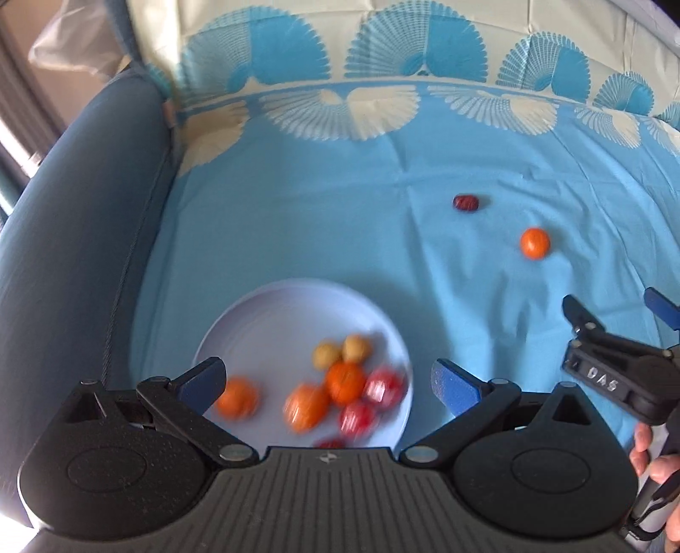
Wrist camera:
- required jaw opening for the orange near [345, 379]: 0.03 m
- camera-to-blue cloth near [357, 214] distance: 0.37 m
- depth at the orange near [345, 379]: 0.25 m
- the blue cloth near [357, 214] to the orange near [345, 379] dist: 0.20 m
